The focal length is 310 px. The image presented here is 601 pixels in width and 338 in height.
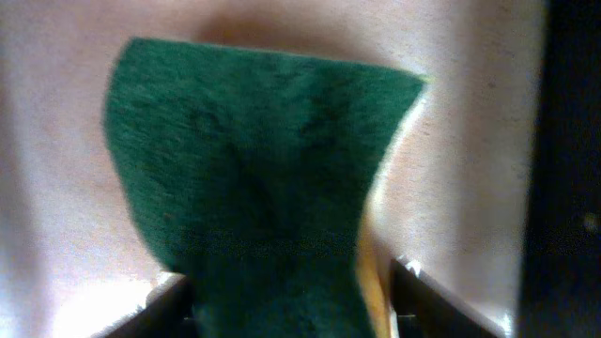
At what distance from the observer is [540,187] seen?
0.290ft

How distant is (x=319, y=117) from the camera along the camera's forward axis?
8.4cm

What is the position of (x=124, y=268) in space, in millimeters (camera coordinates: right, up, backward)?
(-62, -34, -105)

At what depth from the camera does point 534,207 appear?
9.0 centimetres

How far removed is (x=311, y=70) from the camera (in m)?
0.082

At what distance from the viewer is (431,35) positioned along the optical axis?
0.280 ft

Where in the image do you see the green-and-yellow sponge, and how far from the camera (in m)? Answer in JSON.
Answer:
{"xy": [245, 160], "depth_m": 0.087}

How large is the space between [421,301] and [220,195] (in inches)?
2.30

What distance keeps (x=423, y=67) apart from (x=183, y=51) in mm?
68

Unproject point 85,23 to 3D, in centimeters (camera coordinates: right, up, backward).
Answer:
(-6.6, 4.5, -9.2)

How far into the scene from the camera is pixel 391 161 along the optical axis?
0.092m

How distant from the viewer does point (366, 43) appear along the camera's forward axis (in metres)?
0.087

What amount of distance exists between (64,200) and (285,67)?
88mm

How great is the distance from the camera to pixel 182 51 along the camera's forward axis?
0.084 m

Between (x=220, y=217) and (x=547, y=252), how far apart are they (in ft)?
0.324
